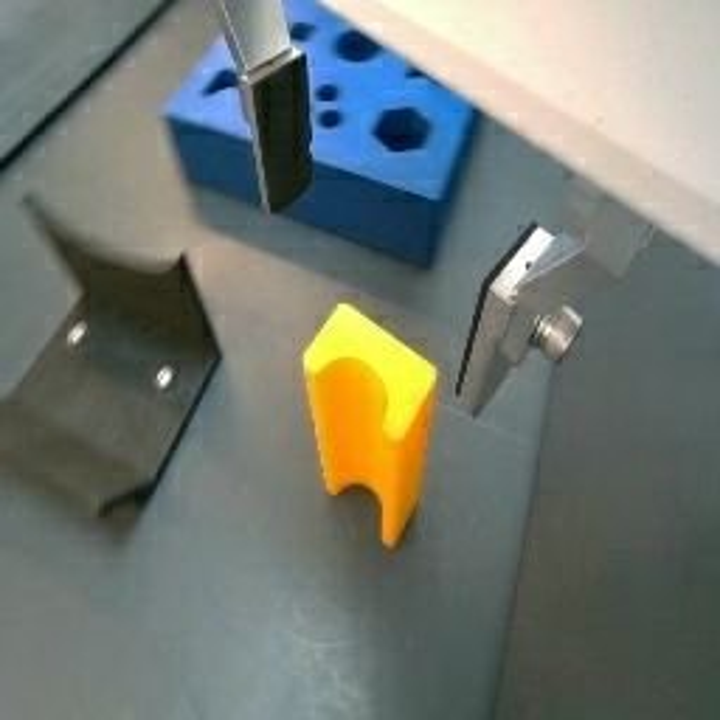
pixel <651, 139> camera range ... 0.061 m.
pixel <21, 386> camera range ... 0.290 m.
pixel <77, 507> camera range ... 0.260 m.
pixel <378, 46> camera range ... 0.383 m.
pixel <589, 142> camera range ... 0.066 m.
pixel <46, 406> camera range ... 0.283 m.
